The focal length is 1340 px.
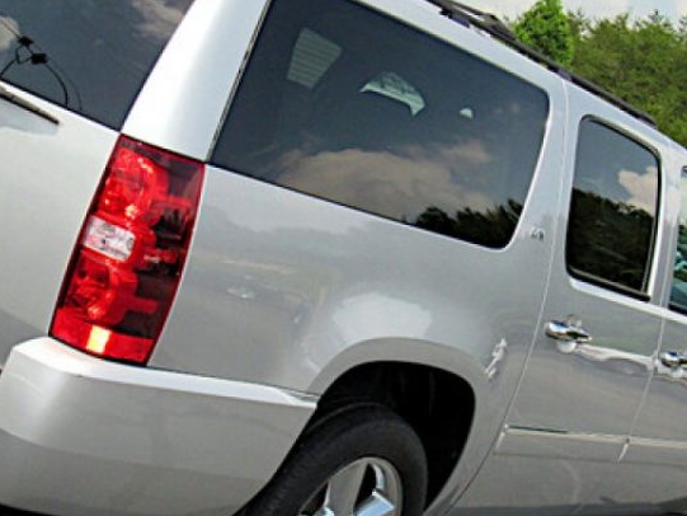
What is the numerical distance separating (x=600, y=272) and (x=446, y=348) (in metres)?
0.99

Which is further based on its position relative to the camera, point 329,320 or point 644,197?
point 644,197

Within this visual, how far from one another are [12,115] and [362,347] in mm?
1124

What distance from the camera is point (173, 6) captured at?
332 cm

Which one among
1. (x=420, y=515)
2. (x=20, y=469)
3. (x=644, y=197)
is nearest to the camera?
(x=20, y=469)

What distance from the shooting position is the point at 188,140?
126 inches

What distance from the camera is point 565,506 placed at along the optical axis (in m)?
5.11

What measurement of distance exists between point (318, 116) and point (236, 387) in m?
0.76

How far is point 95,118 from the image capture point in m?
3.21

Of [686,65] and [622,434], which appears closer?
[622,434]

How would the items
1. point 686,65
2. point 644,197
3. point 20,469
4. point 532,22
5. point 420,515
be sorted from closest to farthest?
point 20,469
point 420,515
point 644,197
point 532,22
point 686,65

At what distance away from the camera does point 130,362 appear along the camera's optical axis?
318cm

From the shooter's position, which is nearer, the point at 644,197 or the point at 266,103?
the point at 266,103

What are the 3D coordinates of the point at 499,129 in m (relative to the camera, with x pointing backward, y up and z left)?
(-4.27, 0.41, -0.49)

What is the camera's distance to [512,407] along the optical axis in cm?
440

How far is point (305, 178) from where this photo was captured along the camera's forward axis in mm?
3504

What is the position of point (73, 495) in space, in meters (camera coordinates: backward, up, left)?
(-3.26, -0.58, 0.66)

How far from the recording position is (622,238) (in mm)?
4908

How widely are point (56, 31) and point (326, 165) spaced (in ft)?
2.58

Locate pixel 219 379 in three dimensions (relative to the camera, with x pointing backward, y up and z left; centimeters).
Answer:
(-334, -30, 31)

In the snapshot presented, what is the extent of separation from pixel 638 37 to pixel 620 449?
2288 inches

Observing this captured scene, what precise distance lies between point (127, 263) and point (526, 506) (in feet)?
7.39

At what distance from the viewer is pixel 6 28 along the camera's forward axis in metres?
3.38
